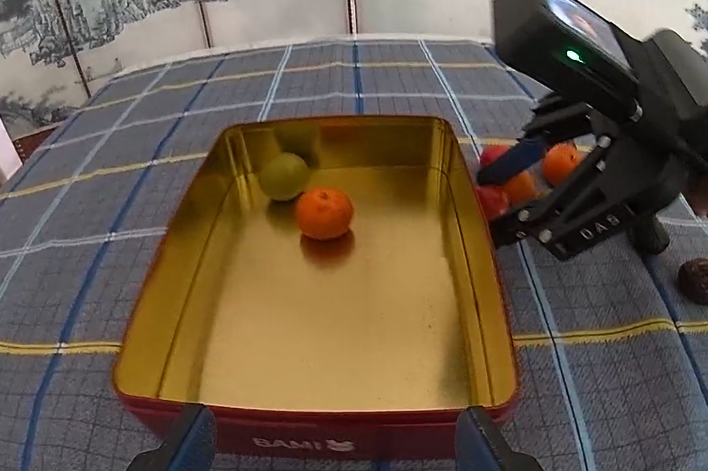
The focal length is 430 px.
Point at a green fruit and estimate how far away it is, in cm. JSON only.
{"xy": [285, 177], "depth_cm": 30.2}
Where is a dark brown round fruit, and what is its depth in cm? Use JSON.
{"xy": [698, 280], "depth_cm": 21.8}
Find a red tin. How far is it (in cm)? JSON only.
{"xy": [302, 443], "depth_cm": 17.7}
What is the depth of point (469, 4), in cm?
80.9
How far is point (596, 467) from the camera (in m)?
0.173
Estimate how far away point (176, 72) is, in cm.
58.1
